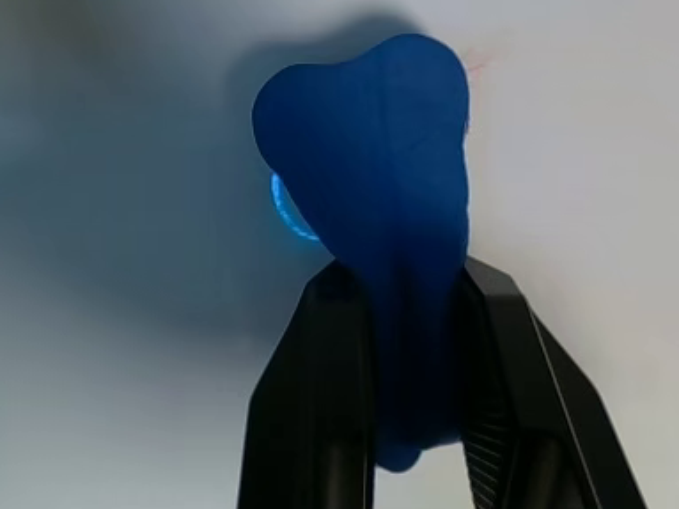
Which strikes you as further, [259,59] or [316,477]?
[259,59]

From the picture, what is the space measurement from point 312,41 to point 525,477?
9.9cm

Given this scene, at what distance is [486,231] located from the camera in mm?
154

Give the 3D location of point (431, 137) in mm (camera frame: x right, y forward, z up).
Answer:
(17, 125, 21)

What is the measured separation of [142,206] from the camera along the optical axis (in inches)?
6.21

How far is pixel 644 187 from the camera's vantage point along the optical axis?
0.493 ft

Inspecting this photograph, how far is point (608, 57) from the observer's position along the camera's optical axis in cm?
14.4

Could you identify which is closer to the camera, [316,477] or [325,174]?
[316,477]

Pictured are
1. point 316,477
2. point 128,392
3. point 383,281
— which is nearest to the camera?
point 316,477

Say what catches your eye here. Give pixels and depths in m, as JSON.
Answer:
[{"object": "blue eraser", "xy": [371, 195], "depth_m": 0.123}]

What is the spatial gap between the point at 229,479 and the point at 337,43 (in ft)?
0.344

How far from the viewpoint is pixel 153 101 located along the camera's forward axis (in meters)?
0.150

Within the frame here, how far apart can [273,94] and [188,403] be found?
0.081 meters

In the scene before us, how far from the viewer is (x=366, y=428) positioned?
86 millimetres

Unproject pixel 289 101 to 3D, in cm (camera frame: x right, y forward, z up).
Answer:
(-0.8, 12.3, 2.7)

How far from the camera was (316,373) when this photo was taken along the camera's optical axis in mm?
94

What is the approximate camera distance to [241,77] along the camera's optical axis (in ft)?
0.486

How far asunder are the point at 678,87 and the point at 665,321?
0.054 m
